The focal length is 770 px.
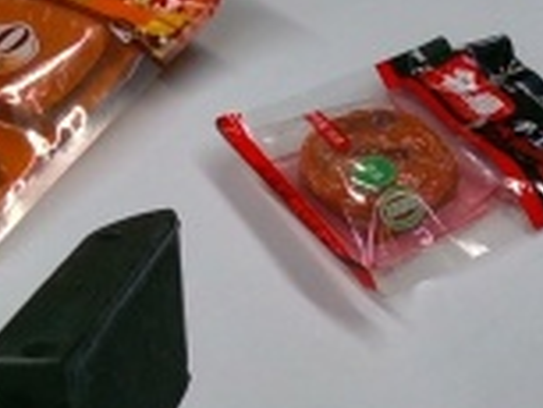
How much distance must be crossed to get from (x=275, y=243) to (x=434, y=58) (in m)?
0.129

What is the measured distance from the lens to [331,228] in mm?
288

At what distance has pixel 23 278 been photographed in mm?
299

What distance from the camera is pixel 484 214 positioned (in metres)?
0.298

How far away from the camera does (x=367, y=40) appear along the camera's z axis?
403mm

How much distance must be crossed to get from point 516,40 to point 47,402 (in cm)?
37.2

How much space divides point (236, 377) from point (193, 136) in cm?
13.1

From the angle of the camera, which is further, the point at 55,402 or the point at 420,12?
the point at 420,12

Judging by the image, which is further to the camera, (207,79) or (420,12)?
(420,12)

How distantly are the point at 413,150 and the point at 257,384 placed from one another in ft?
0.371

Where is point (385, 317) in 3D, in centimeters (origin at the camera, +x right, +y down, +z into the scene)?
(4.1, 4.0, 27.2)

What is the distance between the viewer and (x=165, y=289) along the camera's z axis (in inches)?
3.49

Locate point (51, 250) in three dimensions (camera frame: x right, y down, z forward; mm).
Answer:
(-84, 18, 309)

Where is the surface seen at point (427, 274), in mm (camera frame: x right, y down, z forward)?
(59, 27, 285)

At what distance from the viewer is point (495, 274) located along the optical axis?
282mm

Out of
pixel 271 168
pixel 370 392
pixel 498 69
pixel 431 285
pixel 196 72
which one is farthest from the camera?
pixel 196 72

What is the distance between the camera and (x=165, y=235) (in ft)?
0.296

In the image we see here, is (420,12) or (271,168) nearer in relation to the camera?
(271,168)

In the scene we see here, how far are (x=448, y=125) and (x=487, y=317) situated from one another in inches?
3.69

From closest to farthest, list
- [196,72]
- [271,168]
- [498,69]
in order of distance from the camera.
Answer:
[271,168]
[498,69]
[196,72]

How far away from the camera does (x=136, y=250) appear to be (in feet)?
0.286

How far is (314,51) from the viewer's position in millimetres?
399

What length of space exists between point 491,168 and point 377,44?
4.76 inches
